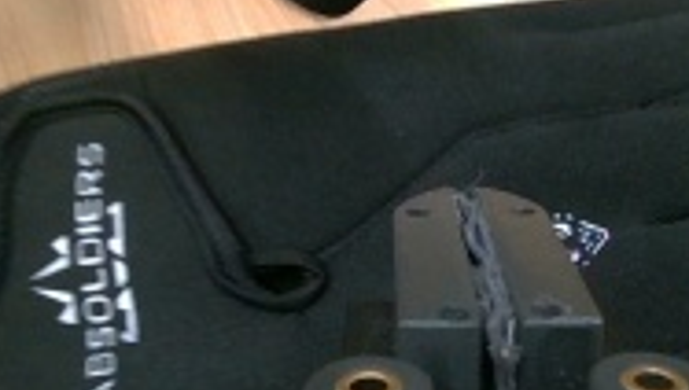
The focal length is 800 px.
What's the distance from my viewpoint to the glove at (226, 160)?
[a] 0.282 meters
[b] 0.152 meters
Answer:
b
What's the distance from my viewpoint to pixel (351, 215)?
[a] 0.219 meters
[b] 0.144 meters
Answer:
b
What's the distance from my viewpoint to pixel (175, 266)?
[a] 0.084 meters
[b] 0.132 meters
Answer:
b
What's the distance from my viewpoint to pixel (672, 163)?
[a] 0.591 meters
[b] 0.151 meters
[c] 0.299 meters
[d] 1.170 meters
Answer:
b
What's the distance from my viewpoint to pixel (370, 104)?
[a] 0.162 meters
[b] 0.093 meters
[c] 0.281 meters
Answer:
a
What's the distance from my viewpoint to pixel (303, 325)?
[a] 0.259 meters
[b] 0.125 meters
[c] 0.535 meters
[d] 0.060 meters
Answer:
b
